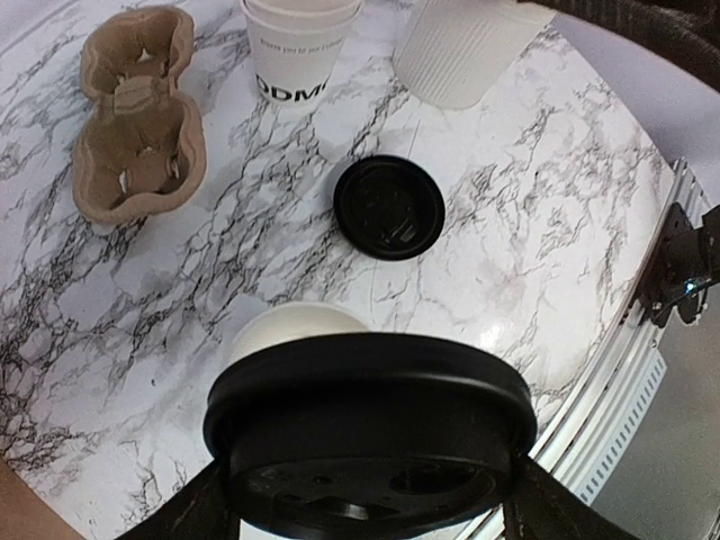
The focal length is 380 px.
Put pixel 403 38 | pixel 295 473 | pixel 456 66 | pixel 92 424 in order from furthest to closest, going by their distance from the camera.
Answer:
pixel 403 38 → pixel 456 66 → pixel 92 424 → pixel 295 473

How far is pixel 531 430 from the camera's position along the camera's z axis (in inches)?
3.10

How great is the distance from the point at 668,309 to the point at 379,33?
48.0 cm

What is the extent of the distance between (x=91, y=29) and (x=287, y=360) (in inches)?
17.97

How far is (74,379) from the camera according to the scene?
232 millimetres

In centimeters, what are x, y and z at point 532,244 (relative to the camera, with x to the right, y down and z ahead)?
(16.1, -3.2, 34.4)

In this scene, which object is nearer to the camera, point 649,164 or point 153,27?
point 153,27

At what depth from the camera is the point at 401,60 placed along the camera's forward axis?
32.7cm

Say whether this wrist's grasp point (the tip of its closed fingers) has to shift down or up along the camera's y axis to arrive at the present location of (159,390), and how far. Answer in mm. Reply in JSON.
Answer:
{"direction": "down", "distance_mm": 32}

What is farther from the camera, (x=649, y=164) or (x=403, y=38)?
(x=649, y=164)

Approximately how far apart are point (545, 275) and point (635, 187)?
0.224 m

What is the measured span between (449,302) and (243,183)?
19.6 centimetres

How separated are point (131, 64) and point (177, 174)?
143 millimetres

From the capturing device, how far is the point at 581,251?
14.13 inches

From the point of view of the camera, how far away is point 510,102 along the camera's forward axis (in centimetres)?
37.3

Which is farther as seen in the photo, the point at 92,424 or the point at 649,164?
the point at 649,164

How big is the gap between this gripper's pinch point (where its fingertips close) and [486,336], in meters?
0.245

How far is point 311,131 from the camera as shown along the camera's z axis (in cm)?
31.2

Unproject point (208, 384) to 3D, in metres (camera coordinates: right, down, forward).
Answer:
(-0.118, 0.079, 0.259)

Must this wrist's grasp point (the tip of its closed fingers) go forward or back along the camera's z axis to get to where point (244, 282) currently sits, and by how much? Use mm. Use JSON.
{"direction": "forward", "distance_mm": 185}

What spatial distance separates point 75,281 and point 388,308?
259 millimetres

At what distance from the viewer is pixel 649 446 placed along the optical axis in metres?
0.348

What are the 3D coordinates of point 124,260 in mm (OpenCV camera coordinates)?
(-191, -14, 258)

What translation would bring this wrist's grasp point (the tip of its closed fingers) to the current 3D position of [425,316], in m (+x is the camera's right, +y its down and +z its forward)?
(0.047, -0.021, 0.213)

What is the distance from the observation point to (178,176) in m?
0.272

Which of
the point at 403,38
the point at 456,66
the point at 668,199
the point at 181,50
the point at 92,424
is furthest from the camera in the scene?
the point at 668,199

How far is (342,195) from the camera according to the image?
290 millimetres
